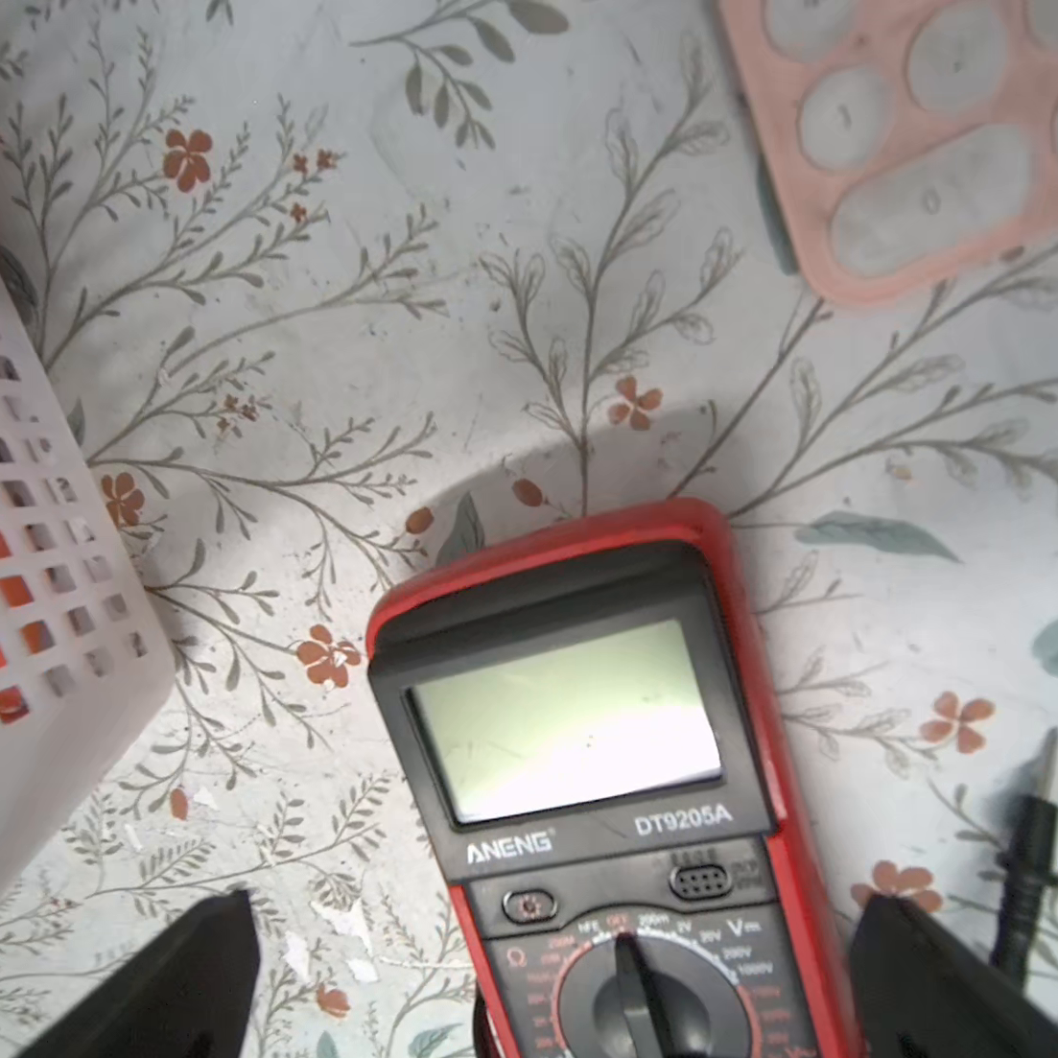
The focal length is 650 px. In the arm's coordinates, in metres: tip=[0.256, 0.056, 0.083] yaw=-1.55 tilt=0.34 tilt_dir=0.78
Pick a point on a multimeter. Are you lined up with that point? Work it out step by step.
Multimeter: at (573, 689)
Going straight down, the gripper lands at: (619, 760)
Gap right in the image ≈ -0.011 m
Gap up in the image ≈ 0.015 m
Image right, in the arm's axes = (cos(yaw), sin(yaw)) = (cos(-1.55), sin(-1.55)) = (0.021, -1.000)
Image up, in the arm's axes = (-sin(yaw), cos(yaw)) = (1.000, 0.021)
Move = gap right · image right + gap up · image up = -0.011 · (0.021, -1.000) + 0.015 · (1.000, 0.021) = (0.015, 0.011) m
Goal = tip + move = (0.256, 0.056) + (0.015, 0.011) = (0.271, 0.067) m
Distance to move = √(0.015² + 0.011²) = 0.019 m
Lined up (within 0.02 m)? 0.019 < 0.02, so yes
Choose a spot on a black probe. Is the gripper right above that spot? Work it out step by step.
Black probe: at (1026, 860)
Going straight down, the gripper lands at: (619, 760)
Gap right in the image ≈ 0.092 m
Gap up in the image ≈ -0.022 m
Image right, in the arm's axes = (cos(yaw), sin(yaw)) = (cos(-1.55), sin(-1.55)) = (0.021, -1.000)
Image up, in the arm's axes = (-sin(yaw), cos(yaw)) = (1.000, 0.021)
Move = gap right · image right + gap up · image up = 0.092 · (0.021, -1.000) + (-0.022) · (1.000, 0.021) = (-0.020, -0.092) m
Goal = tip + move = (0.256, 0.056) + (-0.020, -0.092) = (0.236, -0.036) m
Distance to move = √((-0.020)² + (-0.092)²) = 0.094 m
Lined up (within 0.02 m)? 0.094 ≥ 0.02, so no
